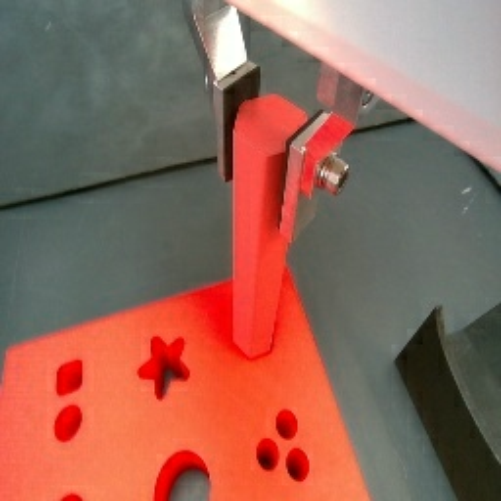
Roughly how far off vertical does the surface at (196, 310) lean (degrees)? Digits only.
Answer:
90
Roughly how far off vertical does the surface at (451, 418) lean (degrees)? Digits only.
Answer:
0
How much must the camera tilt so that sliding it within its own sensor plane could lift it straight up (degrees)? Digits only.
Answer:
52
